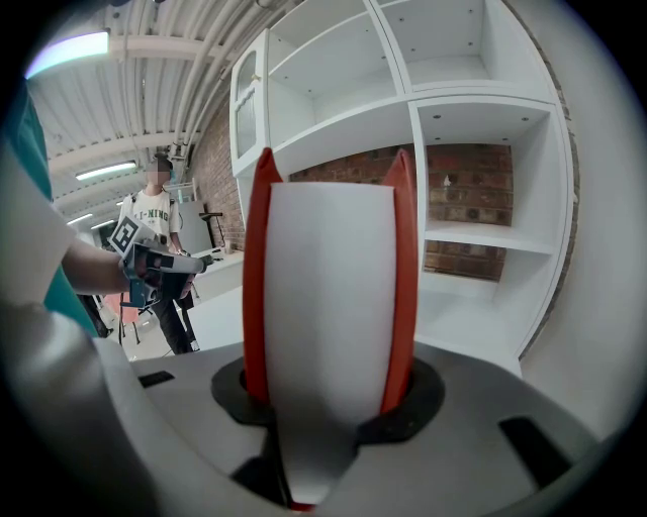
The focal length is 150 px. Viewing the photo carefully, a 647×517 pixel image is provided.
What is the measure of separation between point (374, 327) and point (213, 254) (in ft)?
6.30

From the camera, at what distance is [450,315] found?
34.9cm

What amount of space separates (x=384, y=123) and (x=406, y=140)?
0.479ft

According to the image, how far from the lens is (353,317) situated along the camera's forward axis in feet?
0.23

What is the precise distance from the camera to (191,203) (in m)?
1.86

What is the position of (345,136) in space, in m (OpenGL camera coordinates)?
(0.056, 0.340, -0.360)

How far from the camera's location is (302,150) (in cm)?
43.9

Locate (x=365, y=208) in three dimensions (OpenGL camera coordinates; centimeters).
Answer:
(1.9, 2.4, -7.0)

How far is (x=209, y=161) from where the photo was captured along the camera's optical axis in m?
1.58

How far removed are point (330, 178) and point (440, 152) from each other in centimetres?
46.4

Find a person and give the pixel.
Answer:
[154,210]

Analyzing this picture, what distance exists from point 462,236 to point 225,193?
1963 mm

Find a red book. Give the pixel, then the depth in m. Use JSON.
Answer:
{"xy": [330, 284], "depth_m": 0.069}

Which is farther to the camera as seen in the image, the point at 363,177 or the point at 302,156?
the point at 363,177

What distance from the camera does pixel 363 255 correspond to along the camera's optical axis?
7.0cm

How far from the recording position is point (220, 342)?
36.0cm

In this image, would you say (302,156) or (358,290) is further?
(302,156)

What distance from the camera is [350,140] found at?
0.39 metres

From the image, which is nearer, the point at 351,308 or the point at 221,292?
the point at 351,308
